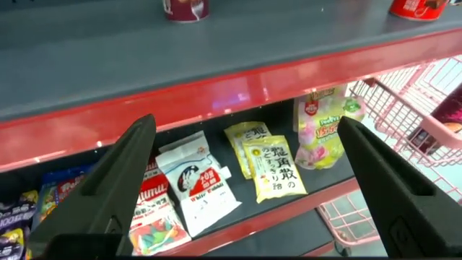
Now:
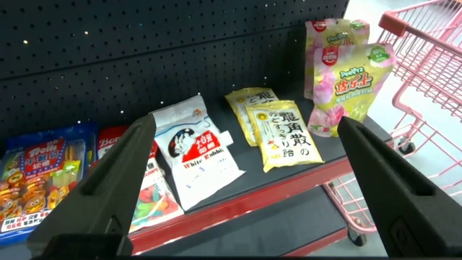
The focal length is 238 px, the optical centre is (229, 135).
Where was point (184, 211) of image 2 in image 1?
[191, 237]
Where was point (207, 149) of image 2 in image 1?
[209, 184]
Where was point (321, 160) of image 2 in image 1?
[305, 192]
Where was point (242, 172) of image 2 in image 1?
[239, 203]
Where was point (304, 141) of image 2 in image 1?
[291, 175]
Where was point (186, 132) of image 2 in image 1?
[192, 169]
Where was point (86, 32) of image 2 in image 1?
hidden
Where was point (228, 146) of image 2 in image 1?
[227, 180]
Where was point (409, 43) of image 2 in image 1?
[378, 95]
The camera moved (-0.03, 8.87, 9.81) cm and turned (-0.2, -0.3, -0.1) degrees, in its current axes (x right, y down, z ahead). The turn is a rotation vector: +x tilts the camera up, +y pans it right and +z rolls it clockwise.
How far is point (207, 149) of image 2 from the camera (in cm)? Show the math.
Same point in image 1: (209, 184)
Lens distortion: small
With the camera's turn undone = (209, 184) rotated by (0.2, 0.3, 0.1) degrees = (210, 183)
Shift in y = 183 - 149 = 34 px
Pixels from centre = 183 - 135 = 48 px
Depth = (focal length * move down - pixels from centre * move ahead) / shift = (238 * 8.87 - 48 * 9.81) / 34 = (2111.06 - 470.88) / 34 = 1640.18 / 34 = 48.2 cm
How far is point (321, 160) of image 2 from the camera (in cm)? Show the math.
Same point in image 1: (305, 192)
Lens distortion: small
With the camera's turn undone = (305, 192) rotated by (0.2, 0.3, 0.1) degrees = (306, 191)
Shift in y = 191 - 160 = 31 px
Pixels from centre = 191 - 135 = 56 px
Depth = (focal length * move down - pixels from centre * move ahead) / shift = (238 * 8.87 - 56 * 9.81) / 31 = (2111.06 - 549.36) / 31 = 1561.7 / 31 = 50.4 cm
